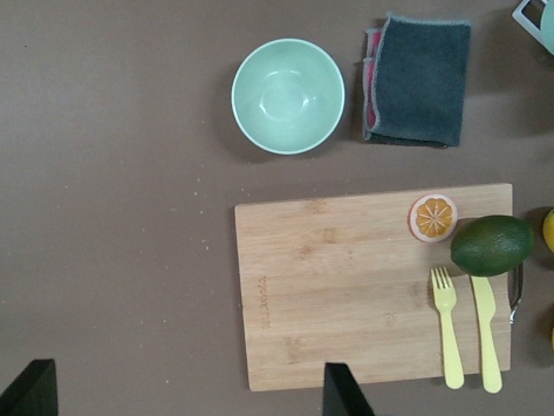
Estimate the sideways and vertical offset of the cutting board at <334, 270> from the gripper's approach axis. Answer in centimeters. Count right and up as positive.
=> 14.6, -5.8
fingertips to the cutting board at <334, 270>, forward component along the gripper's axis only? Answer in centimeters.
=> 37.3
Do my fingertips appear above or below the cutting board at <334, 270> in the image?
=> below
